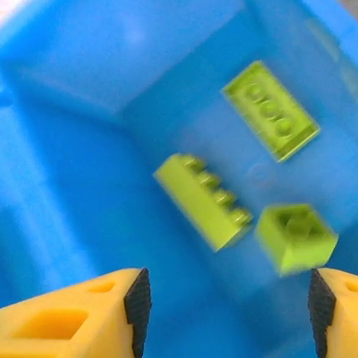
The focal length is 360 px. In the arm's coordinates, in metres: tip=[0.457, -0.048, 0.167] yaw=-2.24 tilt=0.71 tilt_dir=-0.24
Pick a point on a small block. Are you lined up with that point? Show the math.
Small block: pixel (297, 238)
Spot straight below the gripper: (293, 250)
Offset right in the image ≈ 0.001 m
Offset up in the image ≈ 0.006 m
Image right, in the arm's axes = (cos(yaw), sin(yaw)) = (cos(-2.24), sin(-2.24)) = (-0.620, -0.784)
Image up, in the arm's axes = (-sin(yaw), cos(yaw)) = (0.784, -0.620)
Move = offset right × image right + offset up × image up = 0.001 × (-0.620, -0.784) + 0.006 × (0.784, -0.620) = (0.004, -0.005) m
Target = tip + move = (0.457, -0.048) + (0.004, -0.005) = (0.461, -0.053) m
Length of the move = √(0.004² + (-0.005)²) = 0.006 m
Lined up (within 0.02 m)? 0.006 < 0.02, so yes
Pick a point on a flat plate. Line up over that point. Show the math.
Flat plate: pixel (270, 111)
Spot straight below the gripper: (293, 250)
Offset right in the image ≈ -0.018 m
Offset up in the image ≈ 0.085 m
Image right, in the arm's axes = (cos(yaw), sin(yaw)) = (cos(-2.24), sin(-2.24)) = (-0.620, -0.784)
Image up, in the arm's axes = (-sin(yaw), cos(yaw)) = (0.784, -0.620)
Move = offset right × image right + offset up × image up = -0.018 × (-0.620, -0.784) + 0.085 × (0.784, -0.620) = (0.078, -0.039) m
Target = tip + move = (0.457, -0.048) + (0.078, -0.039) = (0.535, -0.087) m
Length of the move = √(0.078² + (-0.039)²) = 0.087 m
Lined up to begin with (within 0.02 m)? 0.087 ≥ 0.02, so no
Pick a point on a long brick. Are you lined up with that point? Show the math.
Long brick: pixel (203, 200)
Spot straight below the gripper: (293, 250)
Offset right in the image ≈ -0.056 m
Offset up in the image ≈ 0.027 m
Image right, in the arm's axes = (cos(yaw), sin(yaw)) = (cos(-2.24), sin(-2.24)) = (-0.620, -0.784)
Image up, in the arm's axes = (-sin(yaw), cos(yaw)) = (0.784, -0.620)
Move = offset right × image right + offset up × image up = -0.056 × (-0.620, -0.784) + 0.027 × (0.784, -0.620) = (0.056, 0.027) m
Target = tip + move = (0.457, -0.048) + (0.056, 0.027) = (0.513, -0.021) m
Length of the move = √(0.056² + 0.027²) = 0.062 m
Lined up (within 0.02 m)? 0.062 ≥ 0.02, so no
